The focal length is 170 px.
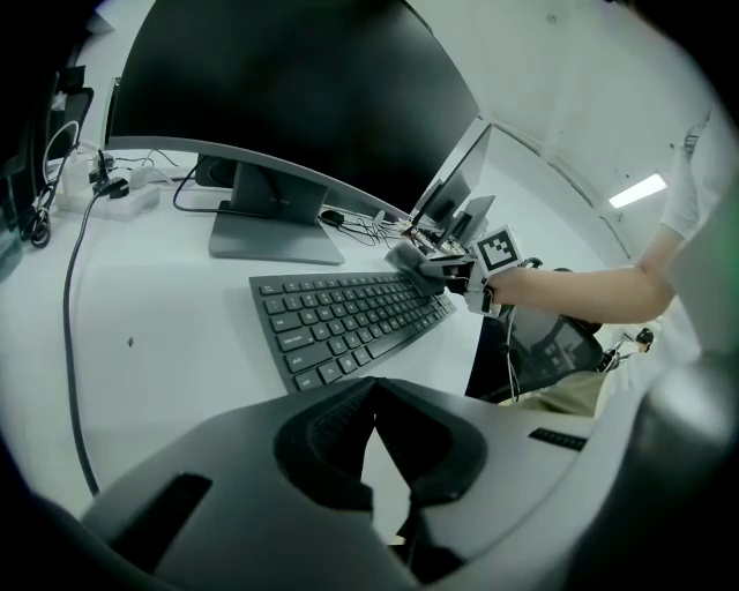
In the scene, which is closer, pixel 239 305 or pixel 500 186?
pixel 239 305

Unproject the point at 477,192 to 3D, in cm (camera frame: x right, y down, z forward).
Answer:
(209.4, -204.5, 289.4)

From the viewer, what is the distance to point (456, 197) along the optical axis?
0.636 meters

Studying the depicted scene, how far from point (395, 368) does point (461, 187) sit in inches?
27.24

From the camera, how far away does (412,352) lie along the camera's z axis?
9.10 inches

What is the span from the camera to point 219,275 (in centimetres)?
16.2

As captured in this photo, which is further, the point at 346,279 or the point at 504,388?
the point at 504,388

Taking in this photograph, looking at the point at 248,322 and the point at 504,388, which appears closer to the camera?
the point at 248,322

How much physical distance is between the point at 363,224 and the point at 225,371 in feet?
1.896

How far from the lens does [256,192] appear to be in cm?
24.0

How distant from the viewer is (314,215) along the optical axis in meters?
0.337

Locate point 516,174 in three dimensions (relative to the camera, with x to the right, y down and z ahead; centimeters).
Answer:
(281.8, -234.2, 242.8)

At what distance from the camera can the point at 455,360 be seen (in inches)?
10.65

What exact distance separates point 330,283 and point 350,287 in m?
0.029

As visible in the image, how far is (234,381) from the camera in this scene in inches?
4.16

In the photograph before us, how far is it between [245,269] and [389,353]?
0.205 m

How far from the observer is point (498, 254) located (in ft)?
0.776
